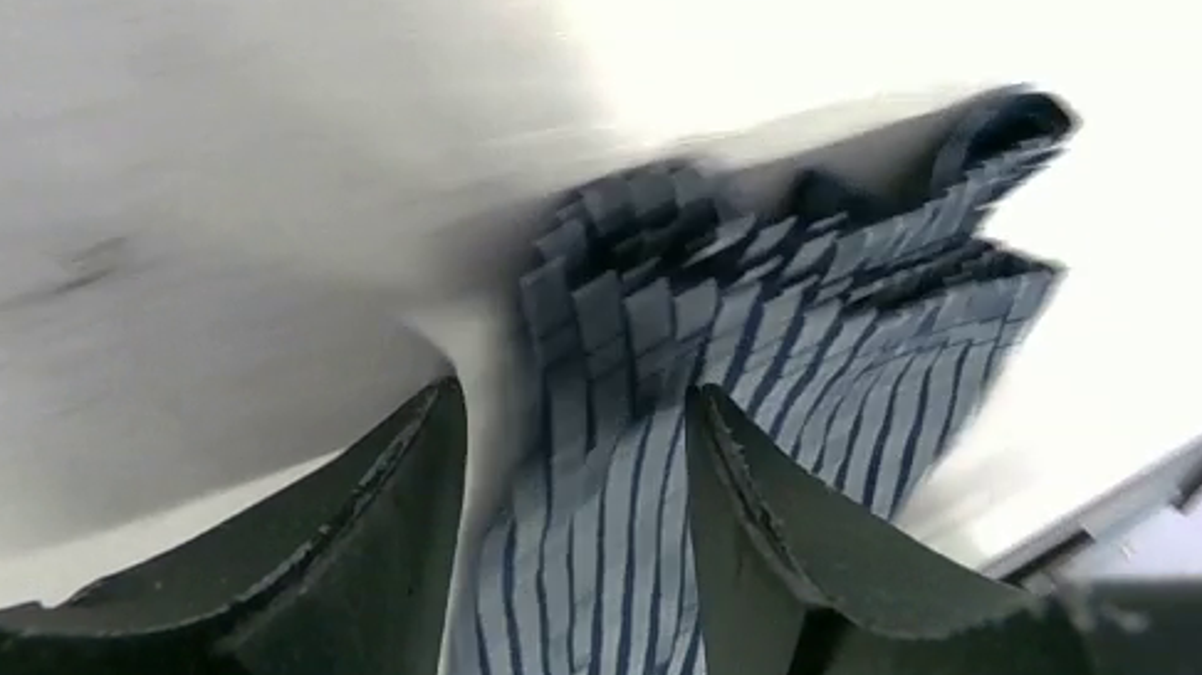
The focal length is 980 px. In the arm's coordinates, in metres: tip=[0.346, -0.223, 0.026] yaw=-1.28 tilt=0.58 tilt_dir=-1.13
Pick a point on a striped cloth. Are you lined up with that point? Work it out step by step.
Striped cloth: at (854, 320)
Where the gripper would land: (562, 379)
Gap right in the picture ≈ 0.059 m
Gap up in the picture ≈ -0.017 m (measured parallel to the ground, though from here the point appears above the landing spot)
Picture right, in the arm's axes = (cos(yaw), sin(yaw)) = (cos(-1.28), sin(-1.28)) = (0.287, -0.958)
Picture up, in the arm's axes = (-sin(yaw), cos(yaw)) = (0.958, 0.287)
Move = gap right · picture right + gap up · picture up = 0.059 · (0.287, -0.958) + (-0.017) · (0.958, 0.287) = (0.001, -0.061) m
Goal = tip + move = (0.346, -0.223) + (0.001, -0.061) = (0.347, -0.284) m
Length of the move = √(0.001² + (-0.061)²) = 0.061 m
Lined up (within 0.02 m)? 0.061 ≥ 0.02, so no
